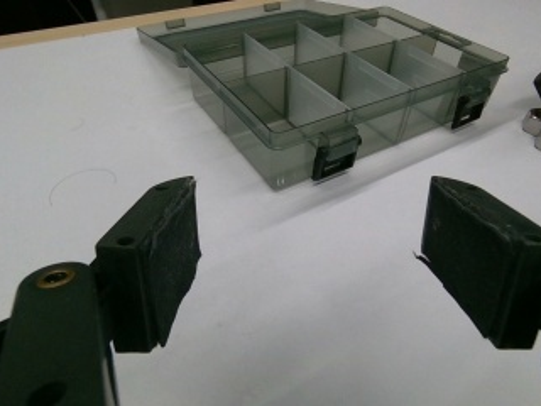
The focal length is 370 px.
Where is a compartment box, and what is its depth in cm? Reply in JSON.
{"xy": [322, 104], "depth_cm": 22.2}
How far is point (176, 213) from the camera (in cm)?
8.7
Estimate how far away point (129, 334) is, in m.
0.074
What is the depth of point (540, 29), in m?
0.440
